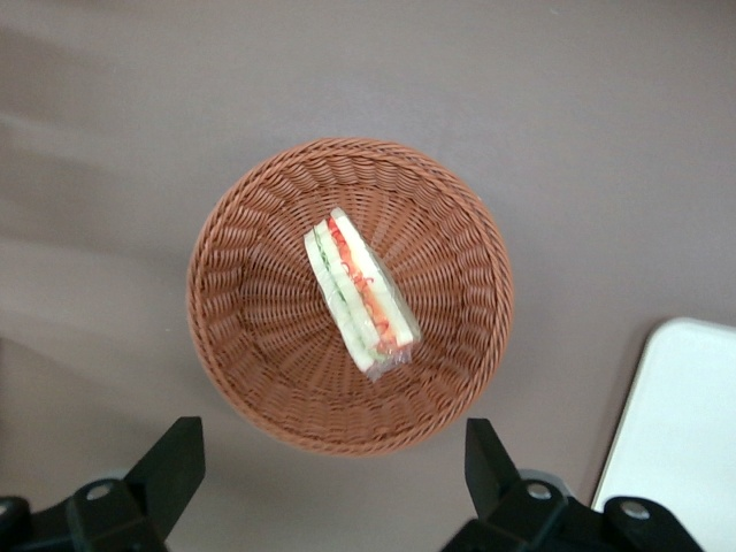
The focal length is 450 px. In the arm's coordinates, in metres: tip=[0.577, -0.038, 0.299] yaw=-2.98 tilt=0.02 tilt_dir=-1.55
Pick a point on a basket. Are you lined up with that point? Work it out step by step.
Basket: at (269, 345)
Going straight down, the gripper lands at: (353, 317)
Offset right in the image ≈ -0.089 m
Offset up in the image ≈ -0.051 m
Image right, in the arm's axes = (cos(yaw), sin(yaw)) = (cos(-2.98), sin(-2.98)) = (-0.987, -0.161)
Image up, in the arm's axes = (-sin(yaw), cos(yaw)) = (0.161, -0.987)
Move = offset right × image right + offset up × image up = -0.089 × (-0.987, -0.161) + (-0.051) × (0.161, -0.987) = (0.080, 0.065) m
Goal = tip + move = (0.577, -0.038) + (0.080, 0.065) = (0.657, 0.027) m
Distance to move = √(0.080² + 0.065²) = 0.103 m
Lined up (within 0.02 m)? 0.103 ≥ 0.02, so no
